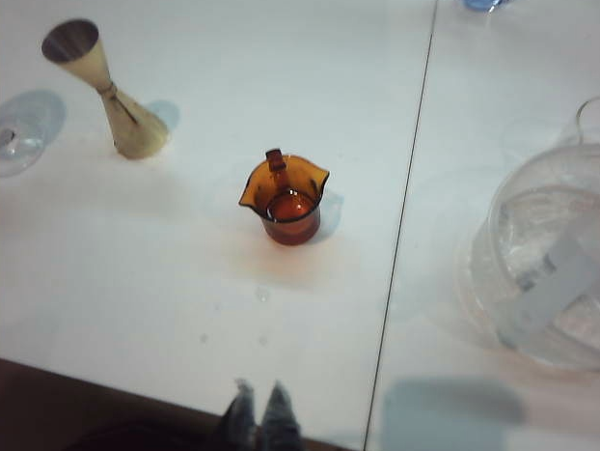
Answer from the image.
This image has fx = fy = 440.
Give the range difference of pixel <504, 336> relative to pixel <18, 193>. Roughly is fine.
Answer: approx. -9 centimetres
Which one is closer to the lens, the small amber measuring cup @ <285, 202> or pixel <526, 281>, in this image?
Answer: pixel <526, 281>
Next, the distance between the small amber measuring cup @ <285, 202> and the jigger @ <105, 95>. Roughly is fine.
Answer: approx. 17 centimetres
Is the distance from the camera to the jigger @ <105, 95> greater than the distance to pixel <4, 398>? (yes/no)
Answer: no
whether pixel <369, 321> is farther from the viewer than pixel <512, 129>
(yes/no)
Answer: no
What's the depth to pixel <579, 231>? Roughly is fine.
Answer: approx. 34 centimetres
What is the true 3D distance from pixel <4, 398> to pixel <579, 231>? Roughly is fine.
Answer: approx. 84 centimetres
